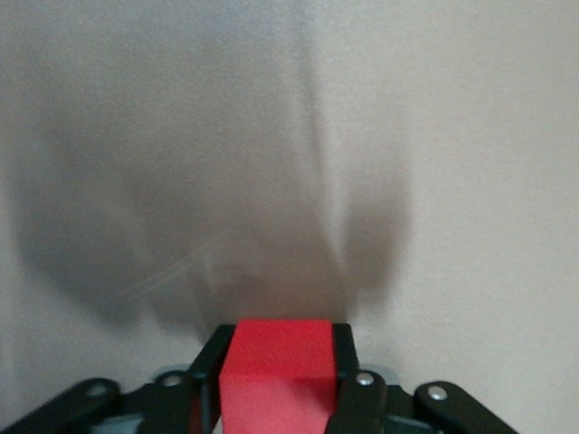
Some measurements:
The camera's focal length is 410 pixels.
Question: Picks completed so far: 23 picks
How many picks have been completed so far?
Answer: So far, 23 picks have been completed.

Question: Check the photo: how much farther is the spot at pixel (421, 353) than the spot at pixel (242, 40) in centimeters? Round it. Return JSON.
Answer: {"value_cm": 2}

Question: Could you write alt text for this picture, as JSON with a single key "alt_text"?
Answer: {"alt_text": "A red block between the black fingers of a gripper, above a plain pale surface with soft shadows."}

Question: What is the distance between the camera and the red cube near (275, 394) in centimeters? Round it. Return JSON.
Answer: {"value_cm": 12}

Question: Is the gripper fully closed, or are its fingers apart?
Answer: The fingers are apart, with a block between them.

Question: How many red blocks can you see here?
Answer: There is one red block.

